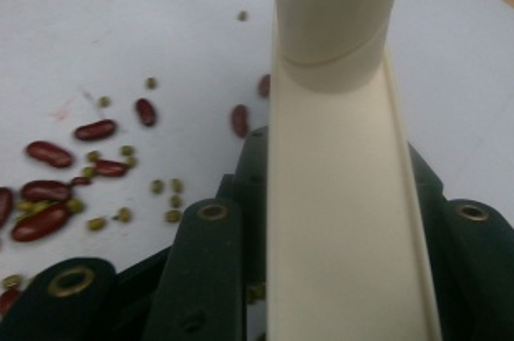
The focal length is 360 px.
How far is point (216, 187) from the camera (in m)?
0.143
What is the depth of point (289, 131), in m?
0.088
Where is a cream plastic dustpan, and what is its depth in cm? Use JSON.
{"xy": [350, 295], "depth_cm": 6.5}
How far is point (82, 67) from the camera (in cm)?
15.7
